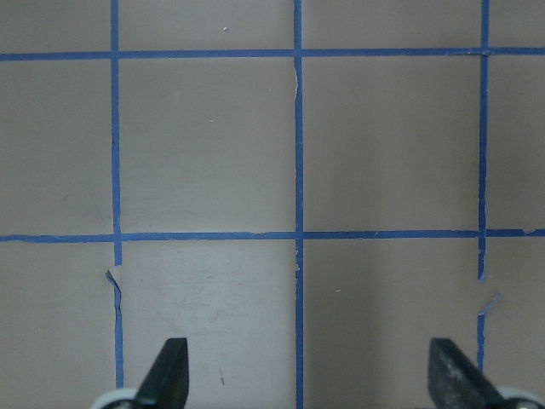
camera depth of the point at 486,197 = 520 mm
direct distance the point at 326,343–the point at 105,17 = 520 mm
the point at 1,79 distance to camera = 517 mm
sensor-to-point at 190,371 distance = 527 mm
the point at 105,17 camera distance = 514 mm
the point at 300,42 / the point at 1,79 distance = 397 mm
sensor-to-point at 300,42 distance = 515 mm
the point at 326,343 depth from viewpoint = 526 mm
